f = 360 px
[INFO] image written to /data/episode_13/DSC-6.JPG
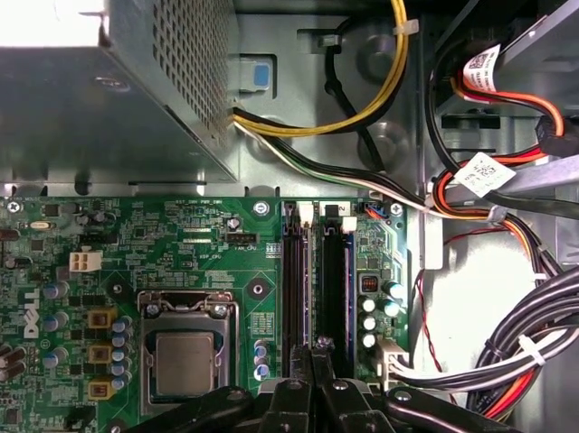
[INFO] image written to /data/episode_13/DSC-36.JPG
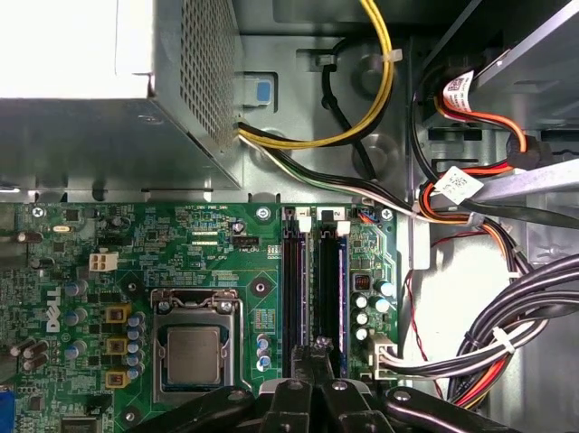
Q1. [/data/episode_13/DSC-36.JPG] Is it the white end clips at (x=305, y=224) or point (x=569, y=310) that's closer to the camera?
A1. I'd say point (x=569, y=310).

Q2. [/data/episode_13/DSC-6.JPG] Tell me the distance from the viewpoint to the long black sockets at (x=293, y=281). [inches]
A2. The long black sockets at (x=293, y=281) sits about 7.4 in away.

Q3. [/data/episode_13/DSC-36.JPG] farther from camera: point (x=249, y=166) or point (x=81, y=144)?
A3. That would be point (x=249, y=166).

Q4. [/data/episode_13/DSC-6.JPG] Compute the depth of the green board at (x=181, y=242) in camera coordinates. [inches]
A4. About 7.6 in from the camera.

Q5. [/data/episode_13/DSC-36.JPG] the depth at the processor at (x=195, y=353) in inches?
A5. I'd say 8.0 in.

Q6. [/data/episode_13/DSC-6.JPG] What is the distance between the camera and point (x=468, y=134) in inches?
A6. Depth: 7.9 in.

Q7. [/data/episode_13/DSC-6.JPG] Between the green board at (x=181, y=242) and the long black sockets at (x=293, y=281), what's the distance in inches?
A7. Somewhere around 2.5 in.

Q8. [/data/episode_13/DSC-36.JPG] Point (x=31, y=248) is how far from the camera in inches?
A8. Roughly 8.3 in.

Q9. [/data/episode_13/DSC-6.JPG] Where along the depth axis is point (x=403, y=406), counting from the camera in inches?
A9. Around 3.9 in.

